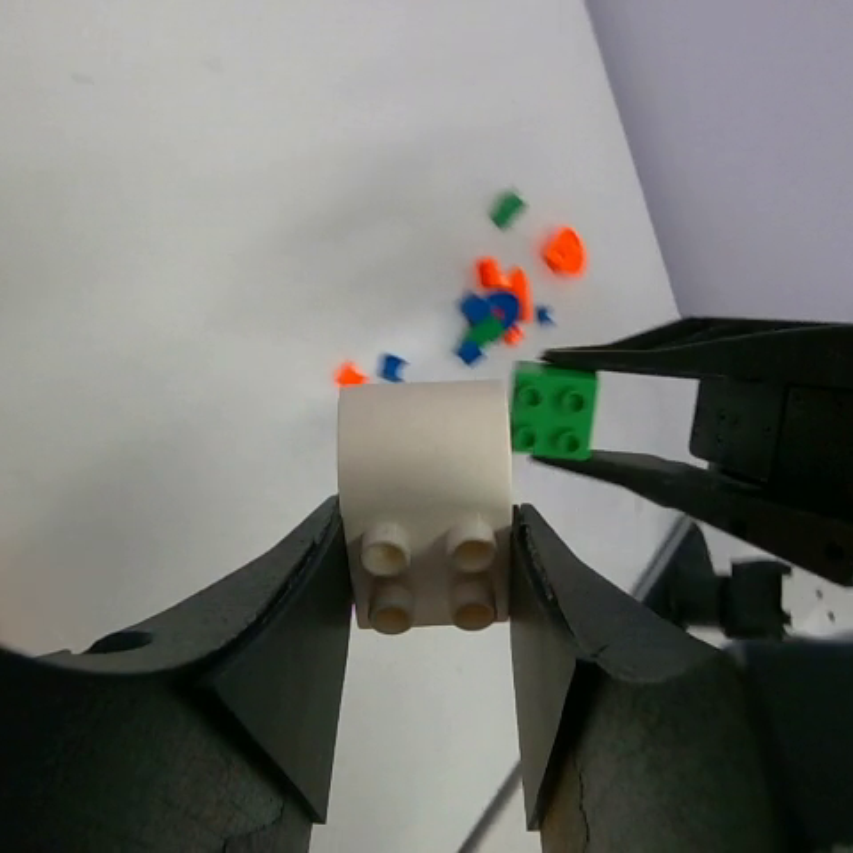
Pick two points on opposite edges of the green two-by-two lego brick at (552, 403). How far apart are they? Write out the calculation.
Physical size ≈ 3.4 cm
Edge pixels: (548, 455), (556, 368)
Size in the image = √((556 − 548)² + (455 − 368)²) = 87 px
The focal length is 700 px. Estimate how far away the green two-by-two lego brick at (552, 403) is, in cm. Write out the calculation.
Distance = focal length × physical size / size in the image = 700 × 3.4 / 87 = 27.4 cm
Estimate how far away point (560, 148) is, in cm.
69.0
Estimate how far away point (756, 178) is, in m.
0.796
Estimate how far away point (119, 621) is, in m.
0.347
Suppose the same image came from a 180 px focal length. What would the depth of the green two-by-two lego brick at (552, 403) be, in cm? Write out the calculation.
Distance = focal length × physical size / size in the image = 180 × 3.4 / 87 = 7.0 cm
